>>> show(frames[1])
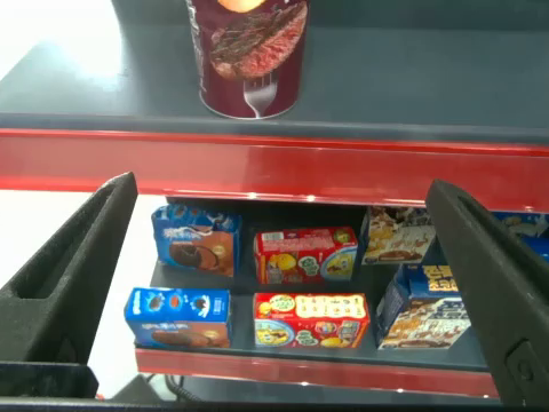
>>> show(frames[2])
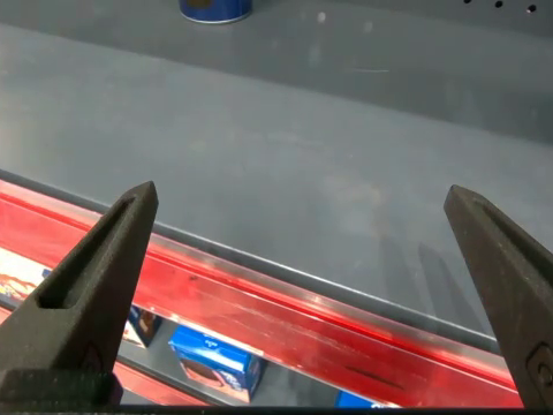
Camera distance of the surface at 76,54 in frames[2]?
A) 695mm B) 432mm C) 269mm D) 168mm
C)
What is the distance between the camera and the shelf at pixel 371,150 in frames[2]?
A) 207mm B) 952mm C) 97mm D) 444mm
A)
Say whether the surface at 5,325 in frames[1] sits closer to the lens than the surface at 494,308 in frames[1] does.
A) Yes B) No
A)
